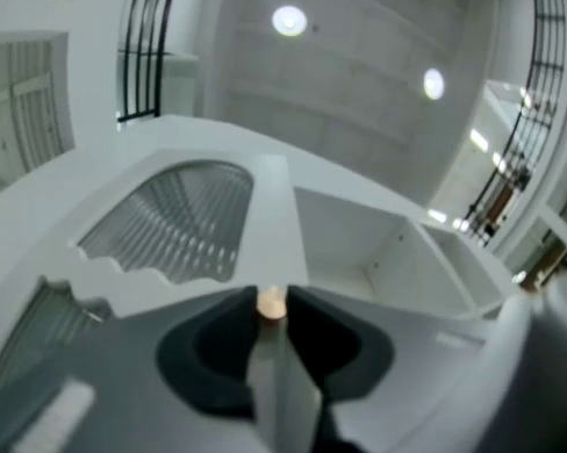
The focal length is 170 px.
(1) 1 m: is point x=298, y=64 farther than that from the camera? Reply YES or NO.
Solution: YES
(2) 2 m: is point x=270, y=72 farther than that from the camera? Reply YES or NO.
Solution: YES
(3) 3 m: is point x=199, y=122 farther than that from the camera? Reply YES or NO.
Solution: NO
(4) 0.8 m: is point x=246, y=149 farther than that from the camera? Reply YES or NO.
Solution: YES
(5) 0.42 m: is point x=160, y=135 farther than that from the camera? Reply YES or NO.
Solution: YES
